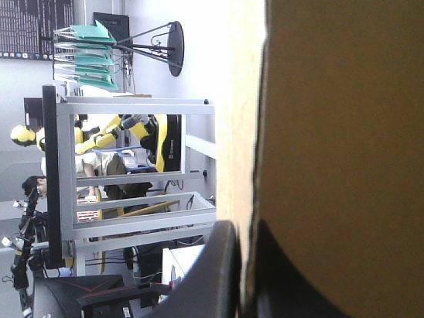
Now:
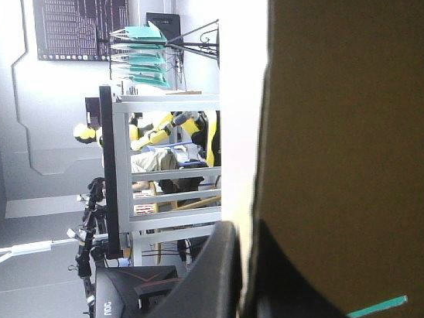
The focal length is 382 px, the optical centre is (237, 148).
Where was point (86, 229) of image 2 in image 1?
[23, 237]
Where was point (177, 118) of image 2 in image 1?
[125, 121]
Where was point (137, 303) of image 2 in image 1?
[80, 315]
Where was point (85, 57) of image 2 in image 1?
[25, 55]
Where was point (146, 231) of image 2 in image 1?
[90, 239]
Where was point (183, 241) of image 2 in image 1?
[130, 248]
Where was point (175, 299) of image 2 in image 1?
on the gripper
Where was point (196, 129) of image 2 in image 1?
[146, 133]
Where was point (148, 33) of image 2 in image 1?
[95, 33]
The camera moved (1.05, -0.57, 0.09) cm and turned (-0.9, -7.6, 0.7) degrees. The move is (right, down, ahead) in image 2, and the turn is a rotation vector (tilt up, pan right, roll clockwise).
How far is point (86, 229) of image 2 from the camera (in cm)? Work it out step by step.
Same point in image 1: (23, 237)
Lens distortion: small
With the camera's turn undone = (23, 237) rotated by (0.9, 7.6, -0.7) degrees = (87, 228)
Shift in x = 87 − 86 = 1 px, too small to triangulate
Estimated depth ≈ 195.5 cm
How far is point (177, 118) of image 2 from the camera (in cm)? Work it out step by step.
Same point in image 1: (125, 121)
Lens distortion: small
With the camera's turn undone = (125, 121) rotated by (0.9, 7.6, -0.7) degrees = (178, 117)
Shift in x = 178 − 177 = 1 px, too small to triangulate
Estimated depth ≈ 318.1 cm
